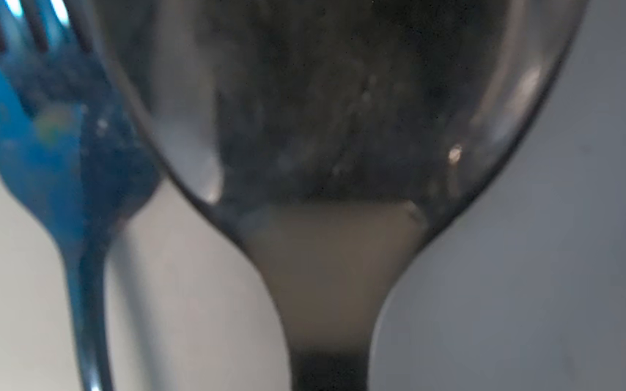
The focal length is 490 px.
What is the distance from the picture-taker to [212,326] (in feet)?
0.247

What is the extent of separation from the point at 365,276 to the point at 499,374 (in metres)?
0.029

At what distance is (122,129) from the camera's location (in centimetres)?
6.4

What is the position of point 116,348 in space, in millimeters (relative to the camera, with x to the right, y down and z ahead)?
(-33, 24, 79)

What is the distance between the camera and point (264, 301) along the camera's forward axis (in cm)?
7.2

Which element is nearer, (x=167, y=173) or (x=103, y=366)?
(x=167, y=173)

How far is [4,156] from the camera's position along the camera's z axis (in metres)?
0.067

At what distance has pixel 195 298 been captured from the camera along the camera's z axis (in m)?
0.074

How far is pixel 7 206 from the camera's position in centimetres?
7.2

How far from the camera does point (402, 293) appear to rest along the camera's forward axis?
0.069 meters

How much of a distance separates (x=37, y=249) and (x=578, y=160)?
0.075 m

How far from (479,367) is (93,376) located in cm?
6.2

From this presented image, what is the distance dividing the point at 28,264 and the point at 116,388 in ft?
0.080

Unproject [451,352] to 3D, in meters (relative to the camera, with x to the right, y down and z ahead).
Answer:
(0.021, 0.022, 0.071)

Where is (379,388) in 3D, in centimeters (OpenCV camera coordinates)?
(1.1, 2.9, 7.5)

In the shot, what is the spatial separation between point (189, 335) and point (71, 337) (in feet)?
0.069

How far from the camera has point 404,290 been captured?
6.8 centimetres

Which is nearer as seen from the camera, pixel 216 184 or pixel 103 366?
pixel 216 184

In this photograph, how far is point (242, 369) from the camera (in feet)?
0.254

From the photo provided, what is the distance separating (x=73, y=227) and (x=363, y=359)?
0.044 m
